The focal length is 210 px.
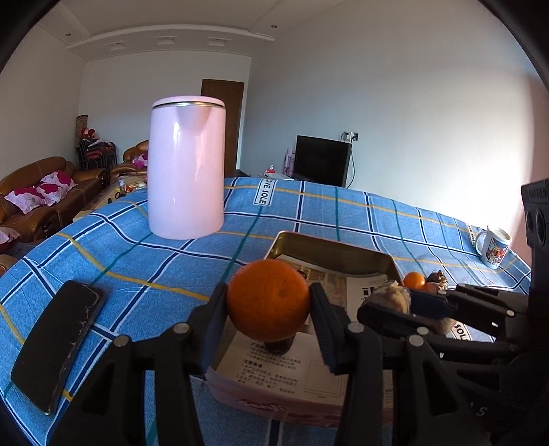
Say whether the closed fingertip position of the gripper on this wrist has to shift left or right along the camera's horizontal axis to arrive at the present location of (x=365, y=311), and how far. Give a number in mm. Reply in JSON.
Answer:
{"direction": "right", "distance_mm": 61}

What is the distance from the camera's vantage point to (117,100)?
8.387ft

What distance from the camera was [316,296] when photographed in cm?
10.1

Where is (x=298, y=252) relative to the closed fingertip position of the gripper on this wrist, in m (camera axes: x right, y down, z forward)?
(0.040, -0.011, 0.146)

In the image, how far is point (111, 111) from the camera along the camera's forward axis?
8.493 ft

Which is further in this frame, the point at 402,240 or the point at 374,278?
the point at 402,240

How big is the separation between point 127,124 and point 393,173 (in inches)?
167.38

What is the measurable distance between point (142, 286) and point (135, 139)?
166.03 inches

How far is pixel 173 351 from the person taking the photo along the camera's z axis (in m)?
0.060

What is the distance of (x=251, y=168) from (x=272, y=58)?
2.136 metres

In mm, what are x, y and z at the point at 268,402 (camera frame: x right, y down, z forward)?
(0, 98, 94)

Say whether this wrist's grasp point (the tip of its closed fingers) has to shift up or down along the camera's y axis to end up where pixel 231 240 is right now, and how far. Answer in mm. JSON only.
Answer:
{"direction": "up", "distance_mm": 26}

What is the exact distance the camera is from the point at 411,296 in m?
0.120

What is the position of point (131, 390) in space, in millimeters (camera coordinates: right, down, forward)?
(-45, 51, 43)

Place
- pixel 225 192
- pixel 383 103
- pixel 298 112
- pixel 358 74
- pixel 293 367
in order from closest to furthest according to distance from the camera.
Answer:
pixel 293 367, pixel 225 192, pixel 383 103, pixel 358 74, pixel 298 112

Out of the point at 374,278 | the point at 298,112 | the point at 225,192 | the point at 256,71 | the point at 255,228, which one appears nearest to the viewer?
the point at 374,278

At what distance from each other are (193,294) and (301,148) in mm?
2113

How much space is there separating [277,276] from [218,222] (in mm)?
269

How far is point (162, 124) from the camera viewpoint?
0.774ft

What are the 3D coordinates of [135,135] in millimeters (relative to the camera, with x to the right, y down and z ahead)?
(-2529, -1894, 3079)

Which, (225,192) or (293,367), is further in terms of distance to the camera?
(225,192)

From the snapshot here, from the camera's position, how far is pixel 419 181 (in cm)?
114.2

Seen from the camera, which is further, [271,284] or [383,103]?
[383,103]

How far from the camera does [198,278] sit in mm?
228

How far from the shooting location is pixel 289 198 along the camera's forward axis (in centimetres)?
43.8

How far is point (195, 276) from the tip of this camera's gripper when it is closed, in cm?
13.1

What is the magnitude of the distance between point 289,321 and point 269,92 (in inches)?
143.47
